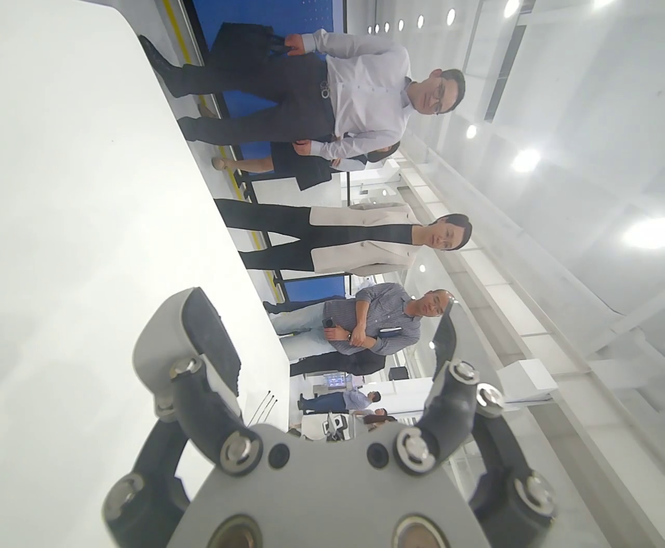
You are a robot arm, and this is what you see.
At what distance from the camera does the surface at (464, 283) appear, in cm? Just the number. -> 368.9
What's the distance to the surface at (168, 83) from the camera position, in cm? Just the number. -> 125.8
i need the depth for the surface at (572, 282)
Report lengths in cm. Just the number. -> 221.6
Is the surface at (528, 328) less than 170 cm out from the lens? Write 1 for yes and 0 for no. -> 0
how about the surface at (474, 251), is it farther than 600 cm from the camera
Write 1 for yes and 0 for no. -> 0
